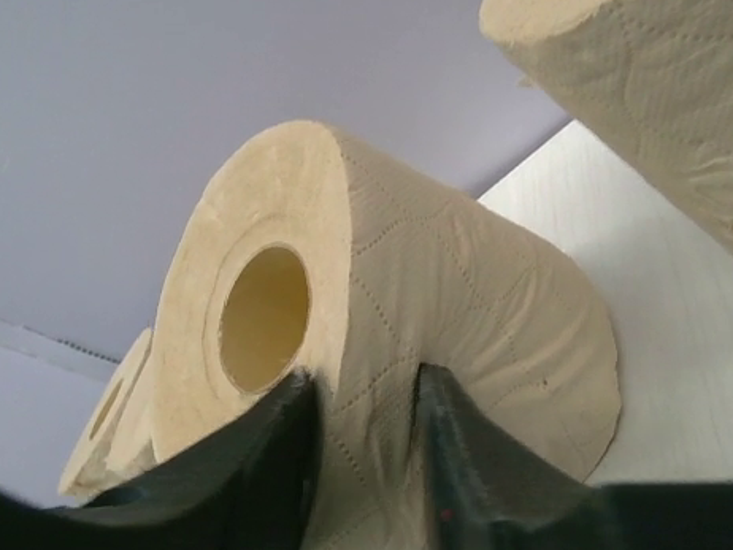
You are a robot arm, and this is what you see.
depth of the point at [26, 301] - 49.6 cm
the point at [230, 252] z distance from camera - 18.5 cm
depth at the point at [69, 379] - 52.3 cm
